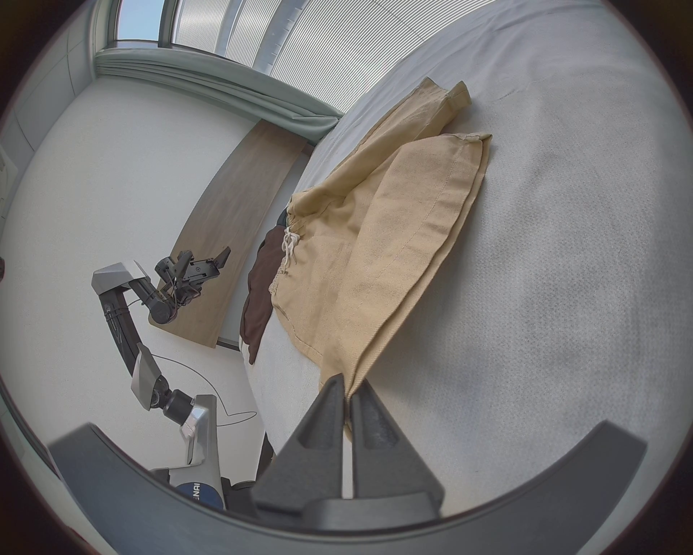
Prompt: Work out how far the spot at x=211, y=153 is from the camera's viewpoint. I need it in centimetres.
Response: ~87.8 cm

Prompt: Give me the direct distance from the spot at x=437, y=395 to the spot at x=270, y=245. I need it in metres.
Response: ~0.597 m

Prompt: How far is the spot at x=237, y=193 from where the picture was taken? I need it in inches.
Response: ~37.0 in

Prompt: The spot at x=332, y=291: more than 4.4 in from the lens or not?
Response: Yes

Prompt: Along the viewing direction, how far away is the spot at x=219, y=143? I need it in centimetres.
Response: ~90.6 cm

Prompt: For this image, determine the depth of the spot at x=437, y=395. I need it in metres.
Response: ~0.087 m

